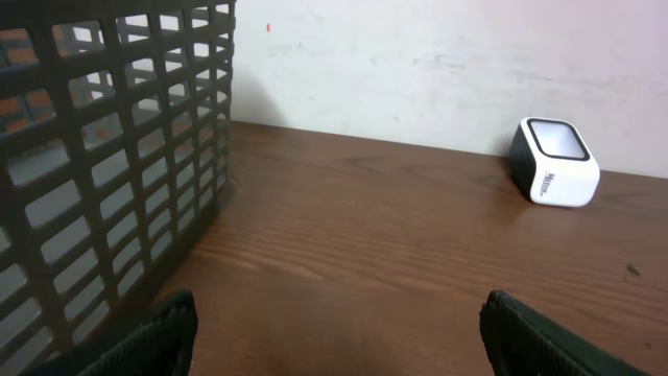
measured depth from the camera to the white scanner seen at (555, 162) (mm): 451
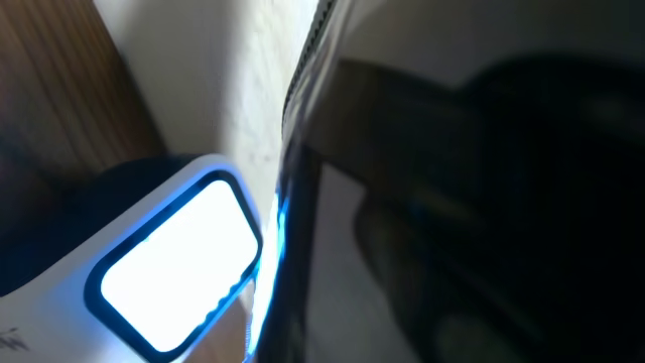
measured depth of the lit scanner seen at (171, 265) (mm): 149
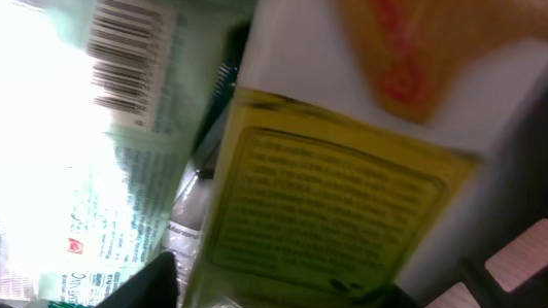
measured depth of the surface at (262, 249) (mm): 67
